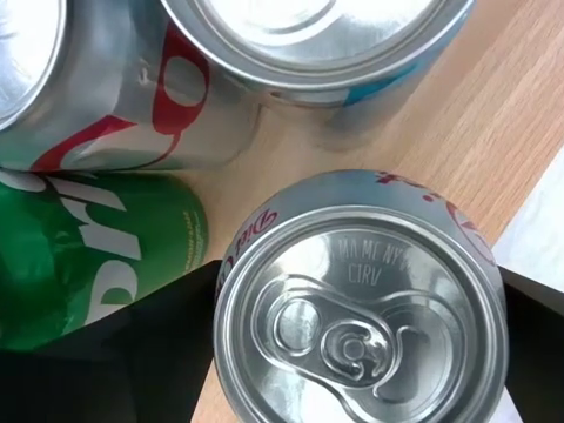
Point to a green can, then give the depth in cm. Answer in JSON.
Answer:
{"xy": [87, 254], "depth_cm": 10.4}

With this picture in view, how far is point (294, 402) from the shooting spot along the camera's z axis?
0.070m

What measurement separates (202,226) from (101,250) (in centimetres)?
7.6

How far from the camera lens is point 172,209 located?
155mm

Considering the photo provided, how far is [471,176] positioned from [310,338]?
141 millimetres

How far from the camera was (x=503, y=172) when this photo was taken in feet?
0.566

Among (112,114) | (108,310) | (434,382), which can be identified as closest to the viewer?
(434,382)

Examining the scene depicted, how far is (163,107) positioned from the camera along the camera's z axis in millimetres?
101

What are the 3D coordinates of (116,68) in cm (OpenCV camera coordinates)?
(-3.5, -3.0, 8.2)

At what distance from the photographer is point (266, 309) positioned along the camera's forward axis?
2.84 inches

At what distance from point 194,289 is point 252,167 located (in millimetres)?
113

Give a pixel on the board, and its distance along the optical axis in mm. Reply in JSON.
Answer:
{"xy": [522, 129], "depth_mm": 169}

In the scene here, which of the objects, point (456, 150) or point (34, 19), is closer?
point (34, 19)

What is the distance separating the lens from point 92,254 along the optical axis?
0.345 ft

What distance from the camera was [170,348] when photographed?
0.244ft

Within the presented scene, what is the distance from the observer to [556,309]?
71 mm

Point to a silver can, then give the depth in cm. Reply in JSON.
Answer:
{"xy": [360, 317], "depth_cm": 6.8}

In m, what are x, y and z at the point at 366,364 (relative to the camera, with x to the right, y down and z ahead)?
(0.015, 0.028, 0.067)

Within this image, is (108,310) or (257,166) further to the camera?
(257,166)

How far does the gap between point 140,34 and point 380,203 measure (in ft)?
0.208
